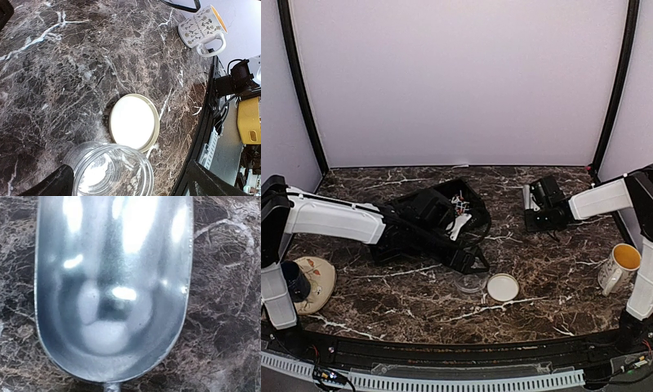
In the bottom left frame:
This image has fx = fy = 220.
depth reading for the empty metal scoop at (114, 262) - 11.1cm
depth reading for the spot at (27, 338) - 10.4cm
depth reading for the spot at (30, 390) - 9.8cm
